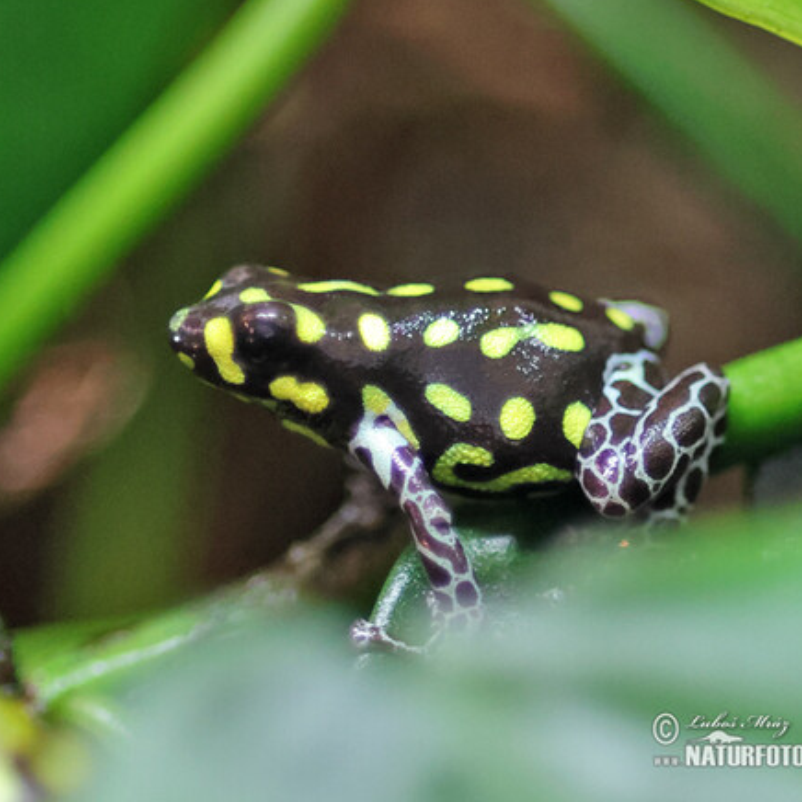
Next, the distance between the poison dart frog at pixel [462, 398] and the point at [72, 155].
Approximately 0.023 meters.
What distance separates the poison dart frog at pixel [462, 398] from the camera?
Approximately 0.057 meters.
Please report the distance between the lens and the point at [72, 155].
Approximately 0.072 meters.
